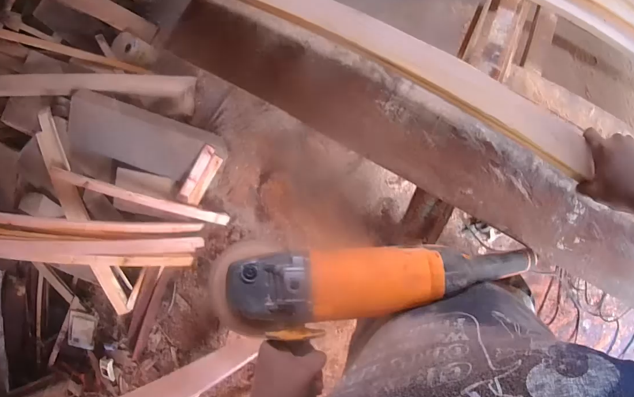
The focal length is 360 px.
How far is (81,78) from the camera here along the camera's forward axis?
1.256 m

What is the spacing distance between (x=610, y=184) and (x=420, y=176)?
284 mm

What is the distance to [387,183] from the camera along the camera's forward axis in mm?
1367

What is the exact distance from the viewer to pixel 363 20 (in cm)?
52.3

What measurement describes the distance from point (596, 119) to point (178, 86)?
1558mm

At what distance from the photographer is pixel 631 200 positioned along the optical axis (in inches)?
11.65

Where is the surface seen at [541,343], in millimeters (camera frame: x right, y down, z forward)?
(183, 129, 236)

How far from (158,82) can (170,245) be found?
0.732 meters

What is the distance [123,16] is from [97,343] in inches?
70.16

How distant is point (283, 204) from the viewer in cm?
145.6

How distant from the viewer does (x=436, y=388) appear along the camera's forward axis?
23.3cm

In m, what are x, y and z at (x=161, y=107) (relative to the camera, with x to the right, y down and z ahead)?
(-0.686, -0.378, 1.408)

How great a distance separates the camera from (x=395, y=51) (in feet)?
1.672

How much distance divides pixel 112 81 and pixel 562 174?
1626 millimetres

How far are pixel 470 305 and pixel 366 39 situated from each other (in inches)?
16.49

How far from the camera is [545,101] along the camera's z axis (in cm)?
50.2

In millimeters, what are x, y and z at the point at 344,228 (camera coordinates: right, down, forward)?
(107, 119, 1399)

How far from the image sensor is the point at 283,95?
23.35 inches
